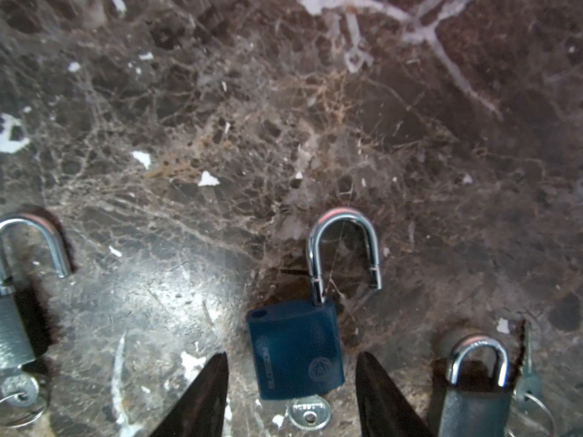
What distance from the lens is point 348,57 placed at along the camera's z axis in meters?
0.10

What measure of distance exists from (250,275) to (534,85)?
0.14m

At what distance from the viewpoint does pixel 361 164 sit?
105mm

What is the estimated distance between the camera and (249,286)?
0.11m

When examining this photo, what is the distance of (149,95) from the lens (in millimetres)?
100

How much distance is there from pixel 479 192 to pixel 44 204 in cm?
18.7

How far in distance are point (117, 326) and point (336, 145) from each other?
0.12 meters

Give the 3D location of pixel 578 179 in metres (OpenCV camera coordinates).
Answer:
(0.125, -0.016, 0.108)

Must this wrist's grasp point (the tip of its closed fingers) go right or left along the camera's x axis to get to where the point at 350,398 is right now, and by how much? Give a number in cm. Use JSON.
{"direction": "right", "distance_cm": 3.0}

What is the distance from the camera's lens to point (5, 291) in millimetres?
99

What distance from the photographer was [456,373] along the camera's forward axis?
0.11 m

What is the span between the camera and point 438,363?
0.380ft

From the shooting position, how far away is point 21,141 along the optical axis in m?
0.10

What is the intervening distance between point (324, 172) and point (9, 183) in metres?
0.13

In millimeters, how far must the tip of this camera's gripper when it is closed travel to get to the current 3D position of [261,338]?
14

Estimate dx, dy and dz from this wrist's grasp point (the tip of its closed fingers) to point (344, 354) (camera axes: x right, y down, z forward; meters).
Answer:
(0.027, 0.007, 0.021)

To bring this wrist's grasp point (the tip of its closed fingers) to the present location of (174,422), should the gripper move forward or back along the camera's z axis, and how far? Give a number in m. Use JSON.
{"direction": "back", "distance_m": 0.033}

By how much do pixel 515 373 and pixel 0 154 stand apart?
248mm

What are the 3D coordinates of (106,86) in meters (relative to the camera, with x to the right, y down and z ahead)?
(-0.075, -0.050, 0.100)

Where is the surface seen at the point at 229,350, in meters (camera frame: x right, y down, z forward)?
(-0.029, 0.058, 0.112)

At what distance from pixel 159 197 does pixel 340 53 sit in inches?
3.68

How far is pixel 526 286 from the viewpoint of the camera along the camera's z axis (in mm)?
113
